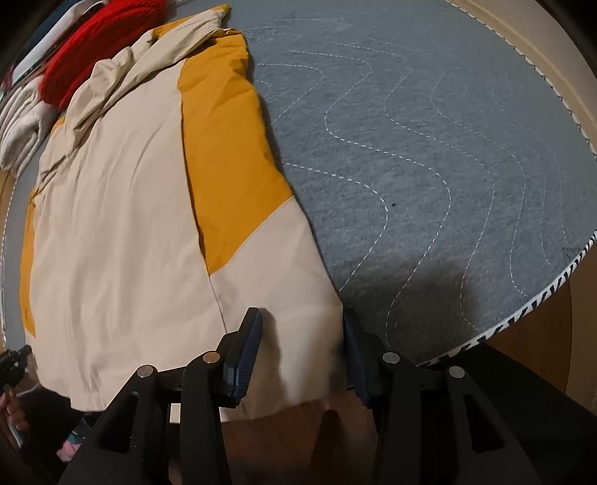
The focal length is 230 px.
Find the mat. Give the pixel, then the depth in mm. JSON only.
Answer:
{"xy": [430, 149], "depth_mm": 143}

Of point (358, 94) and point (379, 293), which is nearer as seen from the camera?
point (379, 293)

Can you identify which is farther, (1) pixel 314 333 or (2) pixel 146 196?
(2) pixel 146 196

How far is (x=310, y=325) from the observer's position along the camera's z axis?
0.115 m

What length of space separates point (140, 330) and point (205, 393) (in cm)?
11.0

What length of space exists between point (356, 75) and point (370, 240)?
0.164 m

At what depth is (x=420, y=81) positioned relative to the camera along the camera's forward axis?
0.157 metres

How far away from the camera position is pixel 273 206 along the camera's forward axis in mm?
138

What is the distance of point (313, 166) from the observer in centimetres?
15.2

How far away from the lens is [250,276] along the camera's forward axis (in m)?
0.131

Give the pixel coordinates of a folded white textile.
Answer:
(19,119)

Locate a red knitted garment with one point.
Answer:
(97, 45)

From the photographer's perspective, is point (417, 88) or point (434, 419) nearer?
point (434, 419)

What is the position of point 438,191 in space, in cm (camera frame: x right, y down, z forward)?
(9.8, -4.3, 13.7)

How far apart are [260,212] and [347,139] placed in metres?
0.085

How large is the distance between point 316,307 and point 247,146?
0.373 feet

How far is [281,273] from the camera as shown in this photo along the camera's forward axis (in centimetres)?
13.0

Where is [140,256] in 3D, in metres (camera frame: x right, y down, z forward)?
(-0.119, 0.002, 0.144)

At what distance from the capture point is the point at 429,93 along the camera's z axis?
0.503 ft

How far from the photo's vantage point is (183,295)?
5.19 inches
